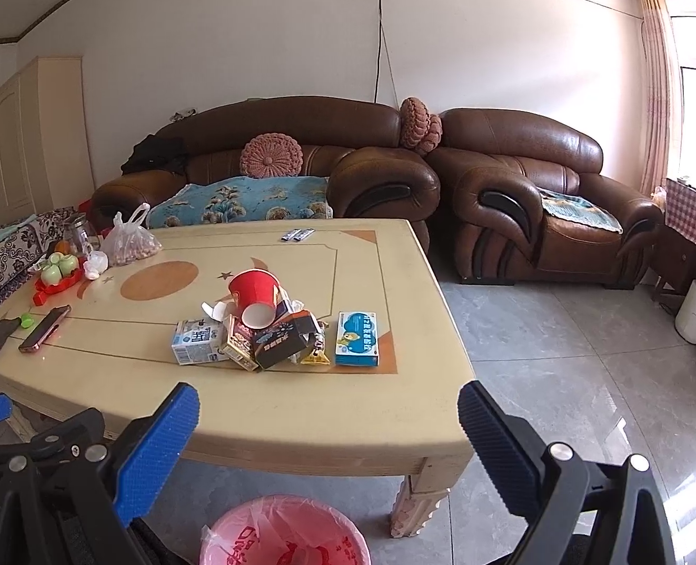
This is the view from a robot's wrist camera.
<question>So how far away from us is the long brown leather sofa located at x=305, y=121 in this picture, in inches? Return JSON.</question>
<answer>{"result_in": 69.0}</answer>
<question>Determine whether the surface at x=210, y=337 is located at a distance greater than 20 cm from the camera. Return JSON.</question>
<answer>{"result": true}</answer>
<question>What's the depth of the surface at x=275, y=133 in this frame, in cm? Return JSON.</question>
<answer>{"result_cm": 172.0}</answer>
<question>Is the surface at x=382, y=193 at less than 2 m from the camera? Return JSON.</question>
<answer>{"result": true}</answer>
